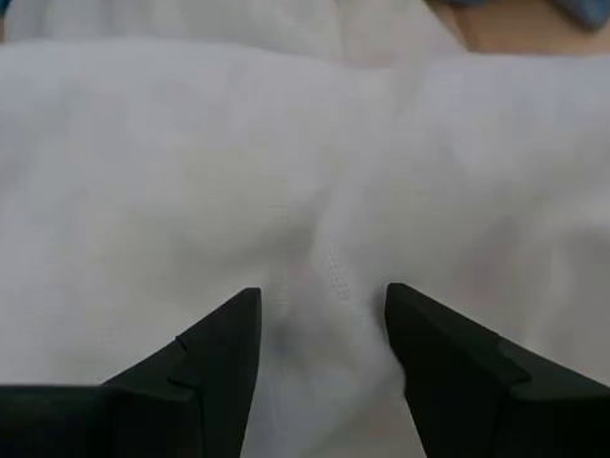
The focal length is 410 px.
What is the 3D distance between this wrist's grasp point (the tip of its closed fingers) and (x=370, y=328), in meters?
0.01

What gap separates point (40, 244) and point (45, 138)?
0.126ft

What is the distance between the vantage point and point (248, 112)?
14.1cm

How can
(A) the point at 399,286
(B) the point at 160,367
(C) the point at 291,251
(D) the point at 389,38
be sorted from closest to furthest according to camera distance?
(B) the point at 160,367 < (A) the point at 399,286 < (C) the point at 291,251 < (D) the point at 389,38

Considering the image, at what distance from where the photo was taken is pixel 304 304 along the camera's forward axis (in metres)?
0.12

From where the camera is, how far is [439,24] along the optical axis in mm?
197

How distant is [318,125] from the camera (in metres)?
0.14

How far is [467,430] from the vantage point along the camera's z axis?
0.07 metres

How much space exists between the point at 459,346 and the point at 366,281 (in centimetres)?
4.9

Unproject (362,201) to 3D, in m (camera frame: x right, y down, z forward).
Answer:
(0.017, -0.008, 0.126)

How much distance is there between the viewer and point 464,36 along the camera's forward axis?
21.2 cm

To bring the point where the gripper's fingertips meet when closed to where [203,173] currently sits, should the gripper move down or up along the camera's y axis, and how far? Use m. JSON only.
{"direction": "up", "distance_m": 0.038}

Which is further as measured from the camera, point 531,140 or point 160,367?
point 531,140

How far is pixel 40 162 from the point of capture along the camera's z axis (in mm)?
139

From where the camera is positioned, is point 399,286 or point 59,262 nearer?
point 399,286

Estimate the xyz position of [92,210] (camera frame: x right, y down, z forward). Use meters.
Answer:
(-0.071, -0.006, 0.134)

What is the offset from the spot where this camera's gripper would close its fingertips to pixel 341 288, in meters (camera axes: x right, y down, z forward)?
(0.004, -0.003, 0.007)

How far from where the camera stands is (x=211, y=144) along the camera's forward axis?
138 millimetres

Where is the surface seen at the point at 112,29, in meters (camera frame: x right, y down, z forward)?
(-0.096, -0.099, 0.200)

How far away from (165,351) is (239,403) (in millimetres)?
19

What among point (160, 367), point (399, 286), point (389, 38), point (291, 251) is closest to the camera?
point (160, 367)

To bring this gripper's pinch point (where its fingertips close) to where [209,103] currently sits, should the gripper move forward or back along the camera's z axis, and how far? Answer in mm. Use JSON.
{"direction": "forward", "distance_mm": 33}

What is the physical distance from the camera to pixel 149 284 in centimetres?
12.9

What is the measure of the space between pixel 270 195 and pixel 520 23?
0.17 m

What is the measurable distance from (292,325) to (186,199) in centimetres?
5.3

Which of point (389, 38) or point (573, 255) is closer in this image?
point (573, 255)

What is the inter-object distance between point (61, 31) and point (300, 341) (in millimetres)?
197
